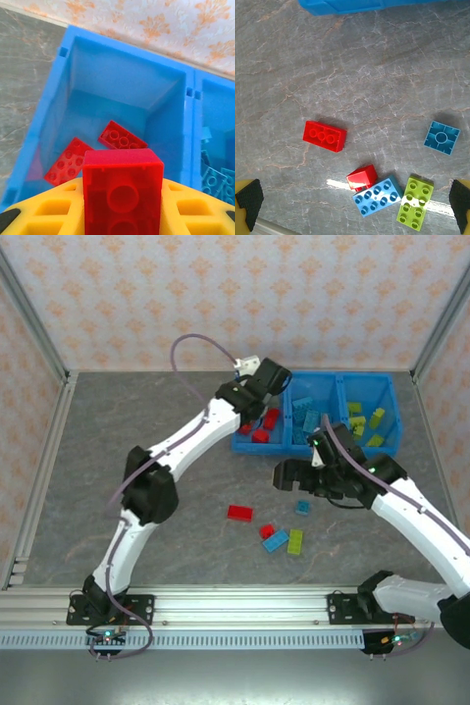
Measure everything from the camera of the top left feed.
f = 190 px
Camera view: the blue bin seen at (59, 88) left or right of the gripper? Tell me briefly.
Hmm, left.
How big a vertical shift, in the gripper's own frame, aims the gripper at the blue bin seen at (59, 88) in centimeters? Tell me briefly.
Go 1.7 centimeters up.
What is the depth gap between the gripper fingertips and the blue bin seen at (59, 88), along the approach direction only in centimeters? Tell me briefly.
The blue bin seen at (59, 88): 11.0 centimeters.
Is the red brick seen at (122, 188) inside 1.2 centimeters of the manipulator's finger tips? Reply YES or NO.
NO
